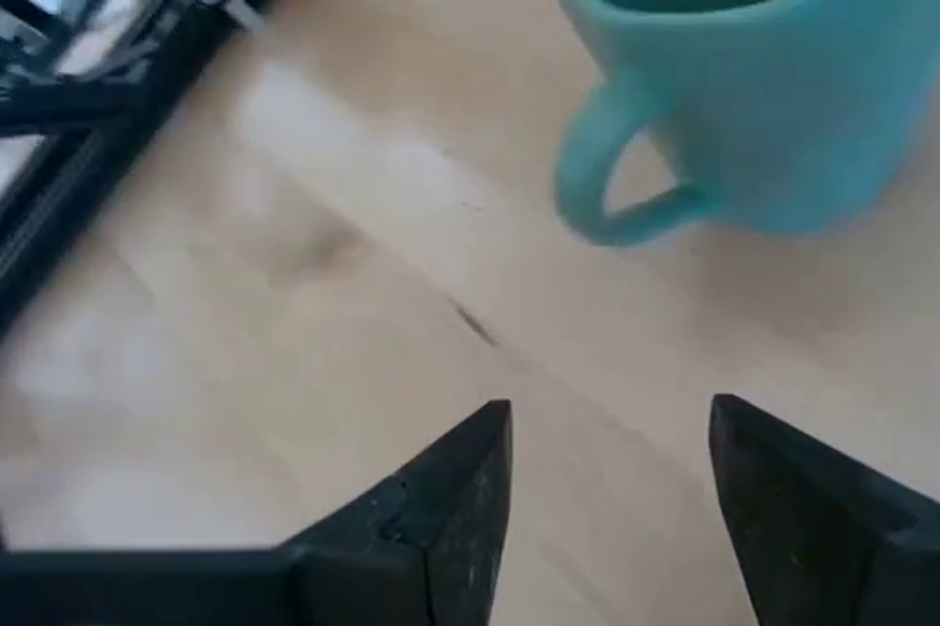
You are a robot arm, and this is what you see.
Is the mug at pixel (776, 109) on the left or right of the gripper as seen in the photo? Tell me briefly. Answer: From what I can see, right.
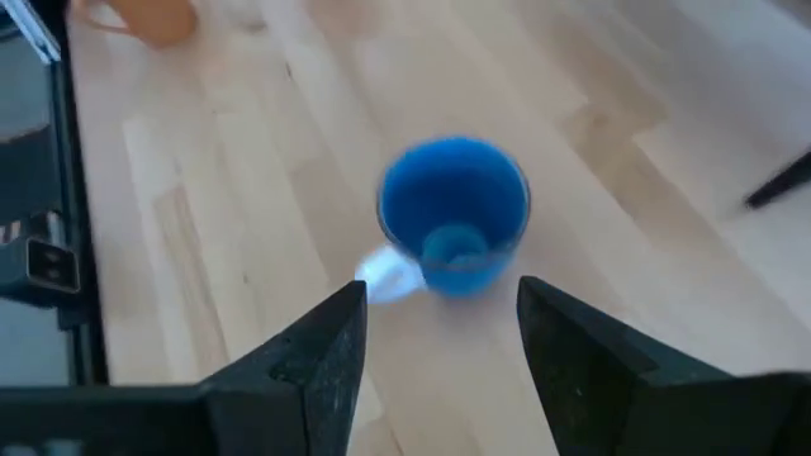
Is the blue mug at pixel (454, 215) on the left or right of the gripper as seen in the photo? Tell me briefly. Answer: From what I can see, right.
